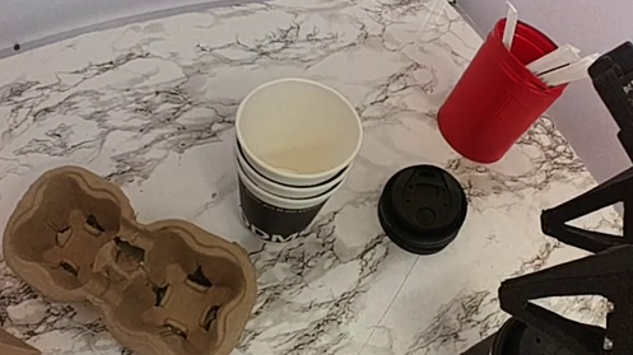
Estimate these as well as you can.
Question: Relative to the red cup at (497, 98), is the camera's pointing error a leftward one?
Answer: yes

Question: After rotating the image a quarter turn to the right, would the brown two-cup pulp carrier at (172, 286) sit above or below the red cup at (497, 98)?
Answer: above

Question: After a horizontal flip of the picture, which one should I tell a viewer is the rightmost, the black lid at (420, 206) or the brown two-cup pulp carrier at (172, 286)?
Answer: the brown two-cup pulp carrier

